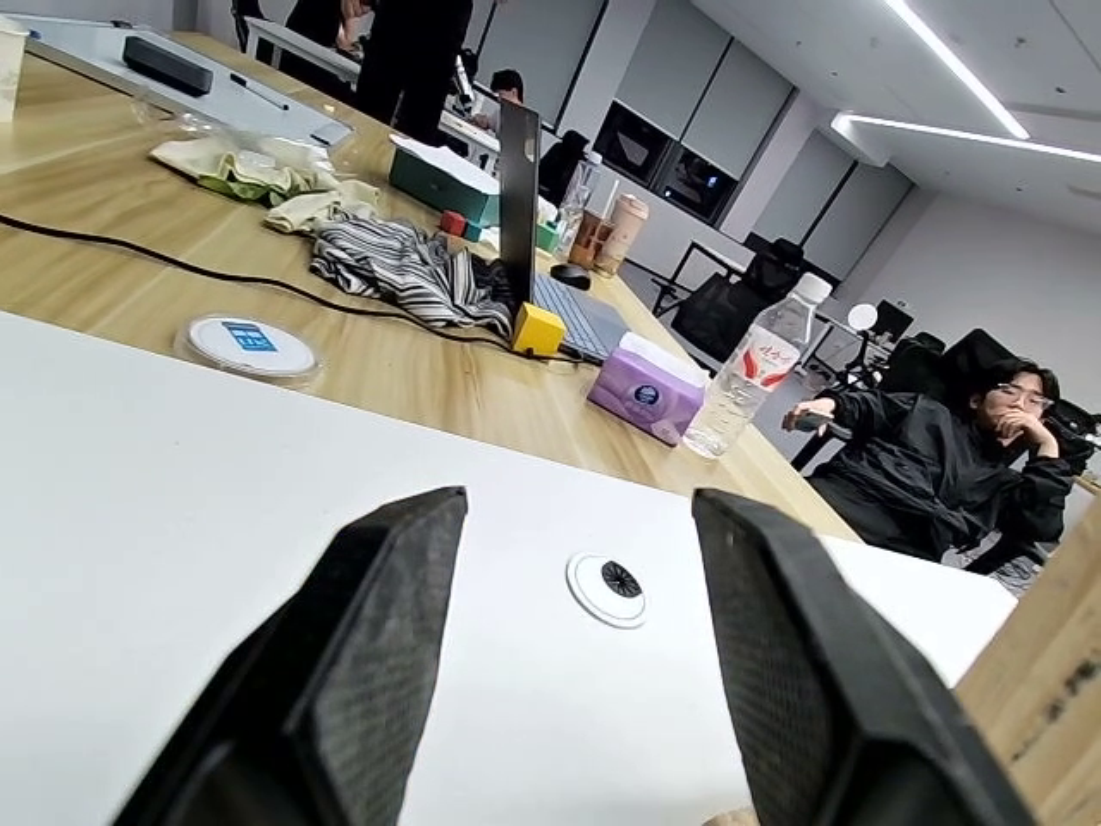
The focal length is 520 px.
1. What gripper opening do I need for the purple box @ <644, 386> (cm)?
12.0 cm.
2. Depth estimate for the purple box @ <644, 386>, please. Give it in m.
0.592 m.
